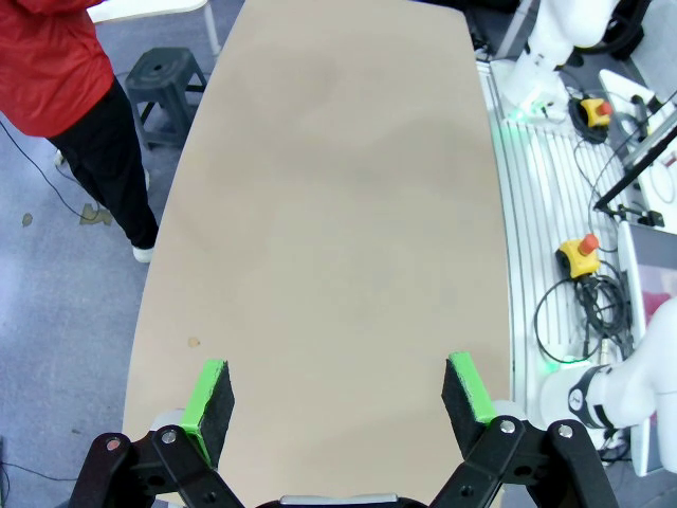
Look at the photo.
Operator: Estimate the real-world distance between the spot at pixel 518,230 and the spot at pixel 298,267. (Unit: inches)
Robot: Approximately 20.6 inches
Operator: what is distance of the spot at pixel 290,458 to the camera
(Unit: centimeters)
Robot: Approximately 49.8 centimeters
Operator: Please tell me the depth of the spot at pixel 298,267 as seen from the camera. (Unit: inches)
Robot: Approximately 23.6 inches
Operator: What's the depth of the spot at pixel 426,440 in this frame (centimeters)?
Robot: Approximately 51.6 centimeters
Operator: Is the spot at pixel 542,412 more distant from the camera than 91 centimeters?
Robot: No
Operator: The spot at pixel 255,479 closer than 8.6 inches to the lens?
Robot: No
